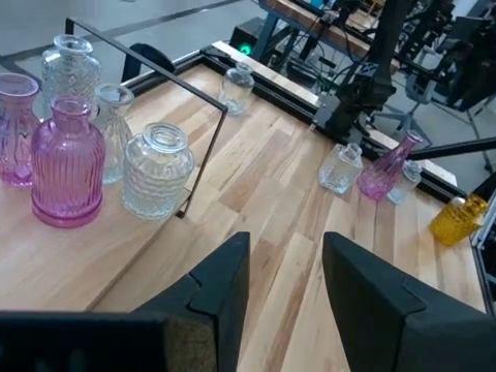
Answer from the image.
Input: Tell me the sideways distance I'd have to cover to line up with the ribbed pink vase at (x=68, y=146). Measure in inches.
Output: left 6.9
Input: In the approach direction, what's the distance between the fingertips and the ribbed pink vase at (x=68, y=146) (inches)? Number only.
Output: 7.3
